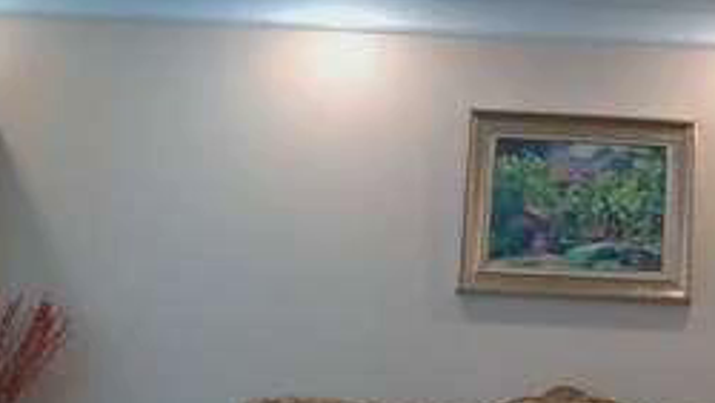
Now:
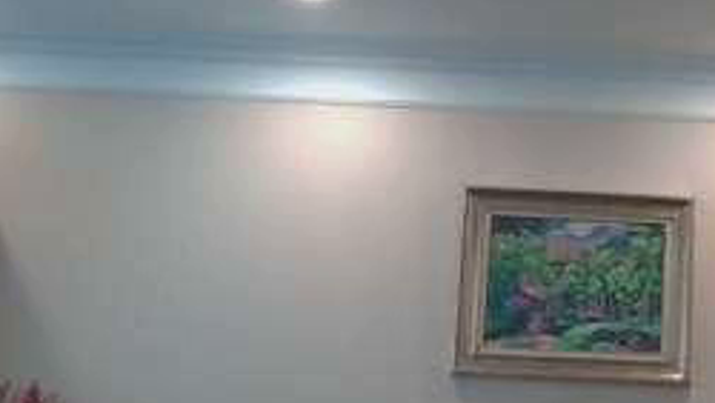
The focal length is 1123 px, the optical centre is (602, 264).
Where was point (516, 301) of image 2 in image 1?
[520, 221]
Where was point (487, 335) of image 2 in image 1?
[491, 254]
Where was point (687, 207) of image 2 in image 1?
[689, 130]
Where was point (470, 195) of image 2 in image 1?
[475, 118]
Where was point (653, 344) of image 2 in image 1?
[655, 262]
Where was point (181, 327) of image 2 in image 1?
[190, 245]
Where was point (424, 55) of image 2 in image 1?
out of view
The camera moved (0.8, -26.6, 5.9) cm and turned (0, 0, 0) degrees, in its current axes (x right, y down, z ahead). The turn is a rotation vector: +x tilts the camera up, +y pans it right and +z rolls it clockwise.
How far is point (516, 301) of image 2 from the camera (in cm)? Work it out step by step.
Same point in image 1: (520, 221)
Lens distortion: small
Corrected for the turn = (520, 221) rotated by (0, 0, 0) degrees = (520, 221)
Parallax in y = 221 − 301 = -80 px
Pixels from centre = 221 − 264 = -43 px
Depth = (focal length × move down − pixels from centre × move ahead) / parallax = (1123 × (-26.6) − (-43) × 5.9) / (-80) = (-29871.8 − (-253.7)) / (-80) = -29618.1 / (-80) = 370.2 cm
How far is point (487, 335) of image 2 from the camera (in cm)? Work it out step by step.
Same point in image 1: (491, 254)
Lens distortion: small
Corrected for the turn = (491, 254) rotated by (0, 0, 0) degrees = (491, 254)
Parallax in y = 254 − 335 = -81 px
Pixels from centre = 254 − 264 = -10 px
Depth = (focal length × move down − pixels from centre × move ahead) / parallax = (1123 × (-26.6) − (-10) × 5.9) / (-81) = (-29871.8 − (-59)) / (-81) = -29812.8 / (-81) = 368.1 cm
